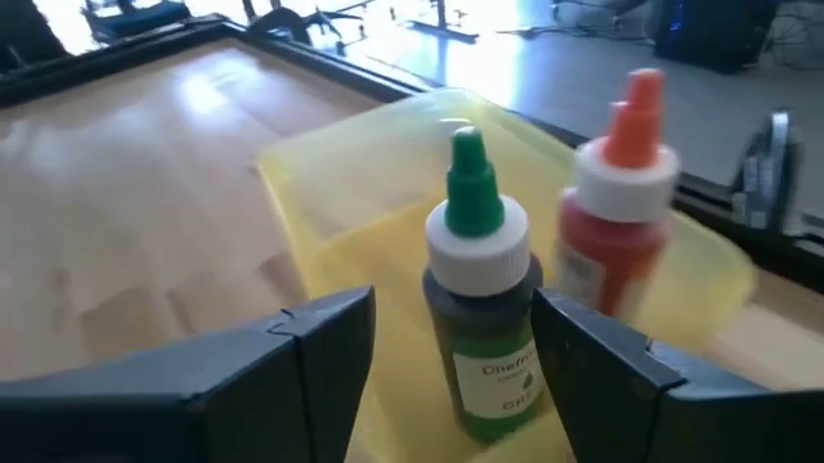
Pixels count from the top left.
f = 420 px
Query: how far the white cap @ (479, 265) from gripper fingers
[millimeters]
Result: About 14 millimeters
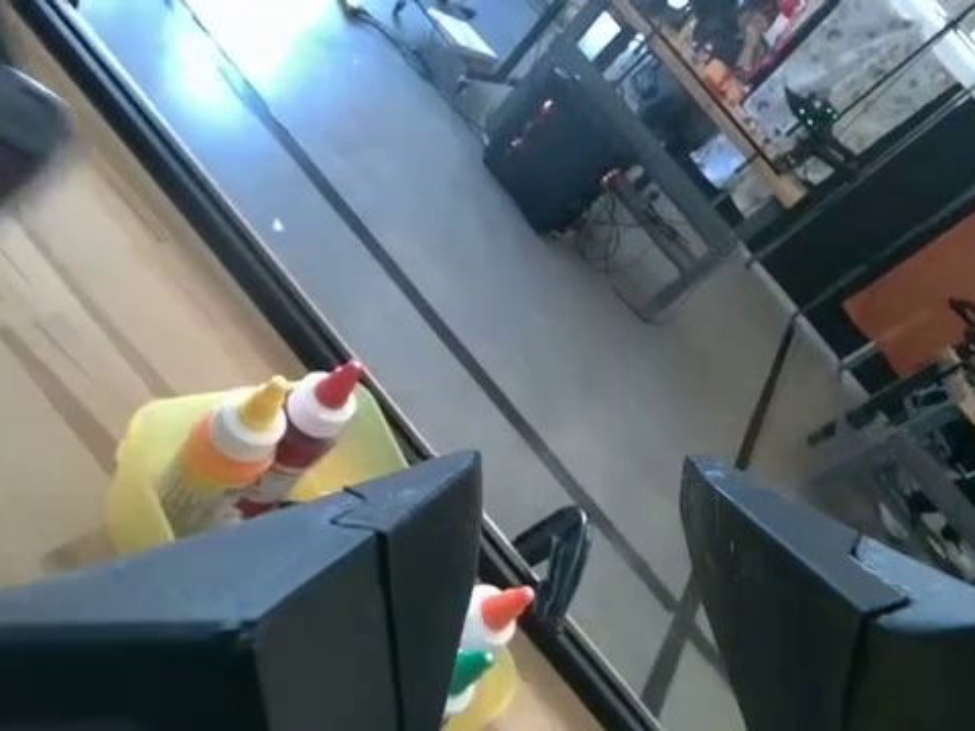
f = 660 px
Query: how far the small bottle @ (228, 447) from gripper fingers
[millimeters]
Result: About 204 millimeters
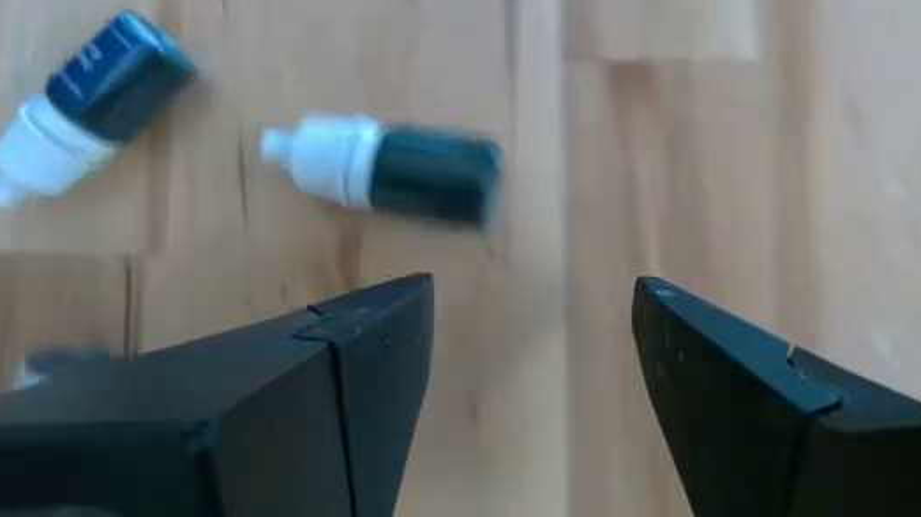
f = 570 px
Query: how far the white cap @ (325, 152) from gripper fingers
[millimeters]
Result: About 53 millimeters
